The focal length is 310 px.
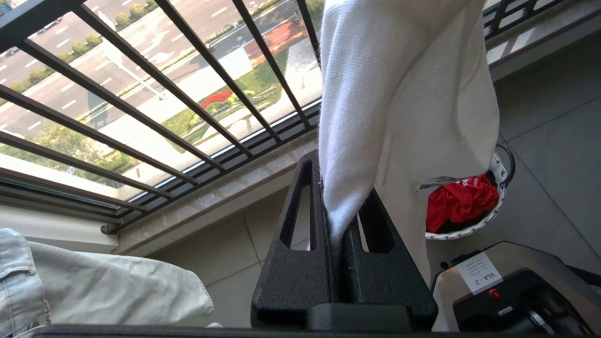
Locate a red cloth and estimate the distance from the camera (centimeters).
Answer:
(458, 202), 111.6 centimeters

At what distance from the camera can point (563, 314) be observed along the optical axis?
1113mm

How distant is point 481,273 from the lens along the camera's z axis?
1138 mm

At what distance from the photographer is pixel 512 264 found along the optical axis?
1.122m

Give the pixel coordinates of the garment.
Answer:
(404, 93)
